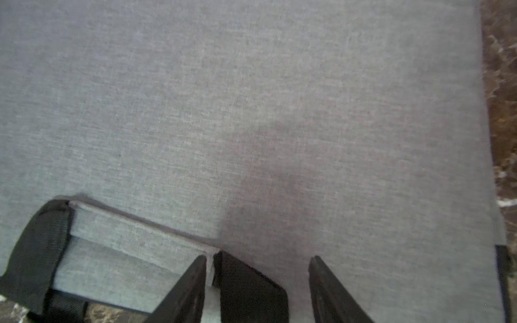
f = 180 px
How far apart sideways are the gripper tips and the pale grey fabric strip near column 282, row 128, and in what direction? Right by 0.016m
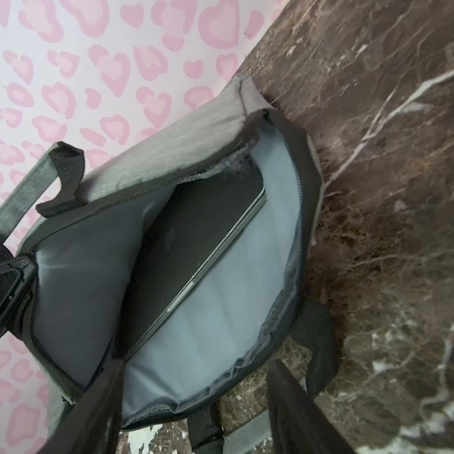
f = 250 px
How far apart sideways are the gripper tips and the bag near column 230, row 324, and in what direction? Right by 0.037m
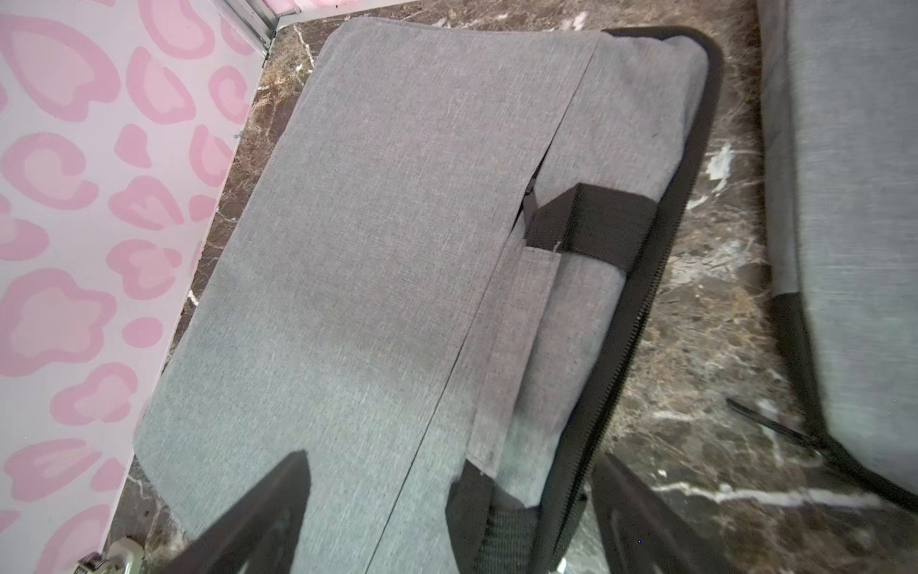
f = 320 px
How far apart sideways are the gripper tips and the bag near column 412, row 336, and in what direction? Left by 0.021m
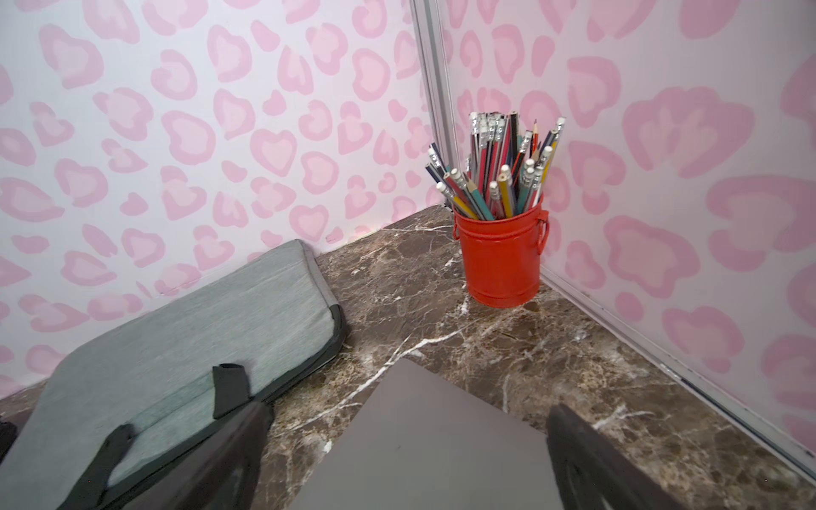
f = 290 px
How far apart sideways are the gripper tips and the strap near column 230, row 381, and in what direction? Left by 0.192m
